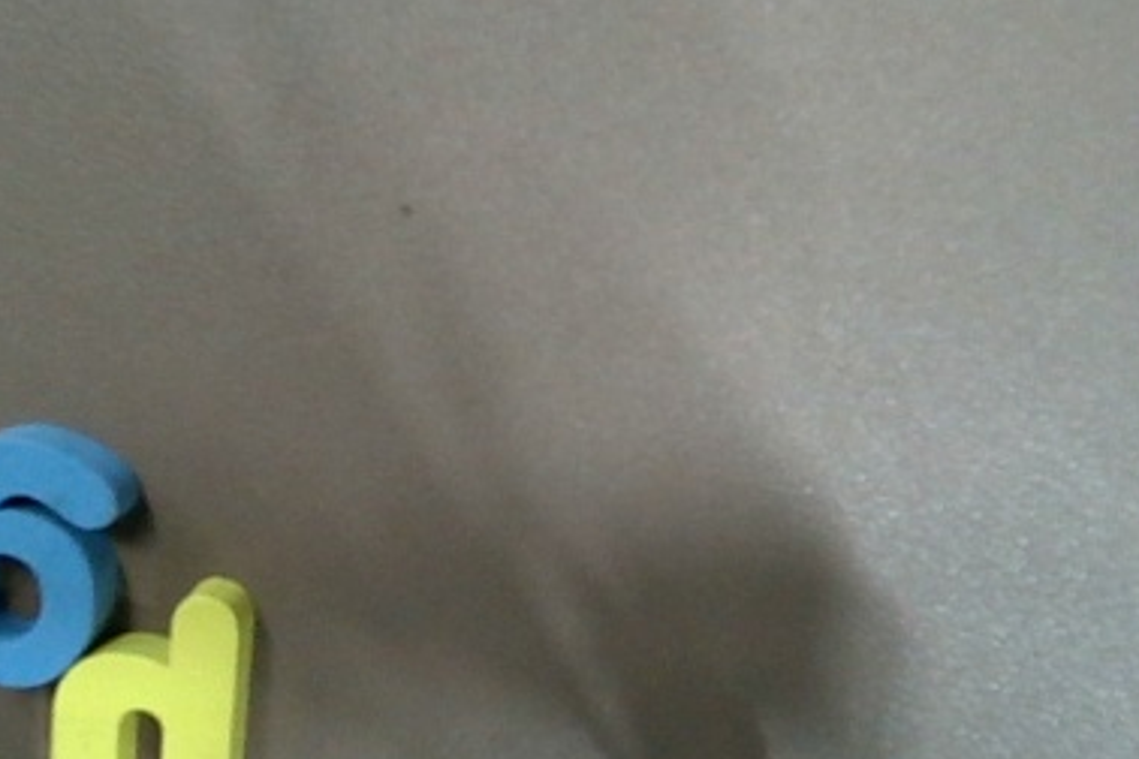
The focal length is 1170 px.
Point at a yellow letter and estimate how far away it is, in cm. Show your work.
Location: (185, 679)
Edge pixels: (56, 696), (245, 714)
Size in the image = √((245 - 56)² + (714 - 696)²) = 190 px
True size ≈ 2.3 cm
Distance from the camera = focal length · true size / size in the image = 1170 · 2.3 / 190 = 14.2 cm
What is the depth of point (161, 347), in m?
0.141
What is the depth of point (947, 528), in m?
0.136
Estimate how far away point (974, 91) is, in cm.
12.6
